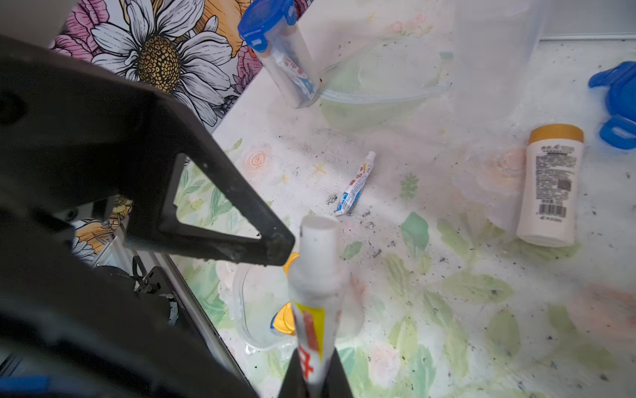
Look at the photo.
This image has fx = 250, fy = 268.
point (585, 204) distance from lens - 0.243 meters
point (228, 50) distance from viewpoint - 0.595 meters
lens-to-point (277, 13) distance - 0.346 meters
distance between point (228, 50) and point (317, 59) - 0.231 meters
distance from camera to point (111, 261) - 0.514 meters
nearer the camera, point (317, 59) or point (276, 11) - point (276, 11)
